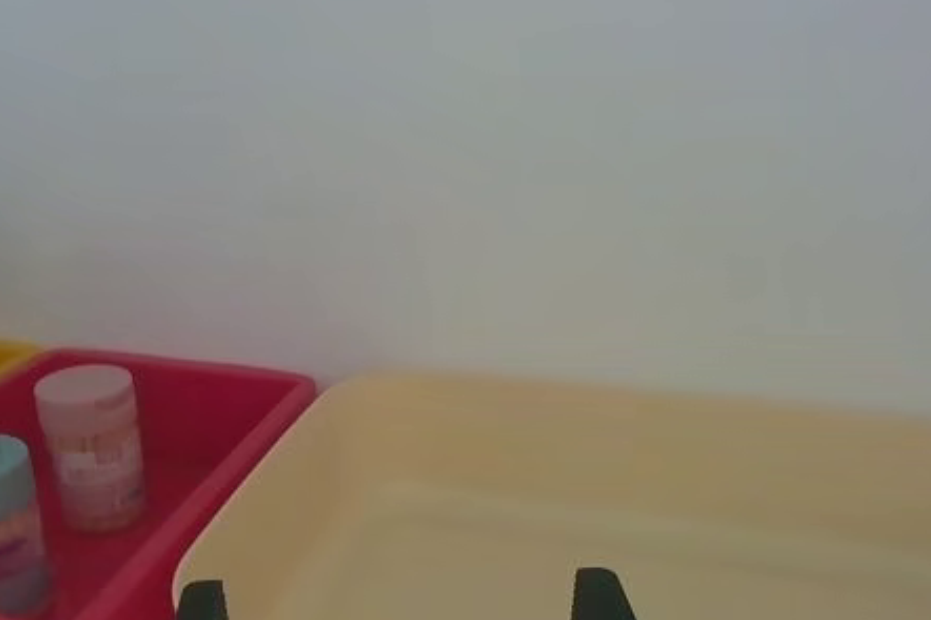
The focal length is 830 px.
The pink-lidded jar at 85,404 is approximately 4.5 centimeters in width.
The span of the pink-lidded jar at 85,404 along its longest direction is 8.9 centimeters.
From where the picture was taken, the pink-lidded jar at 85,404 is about 40.8 centimeters away.
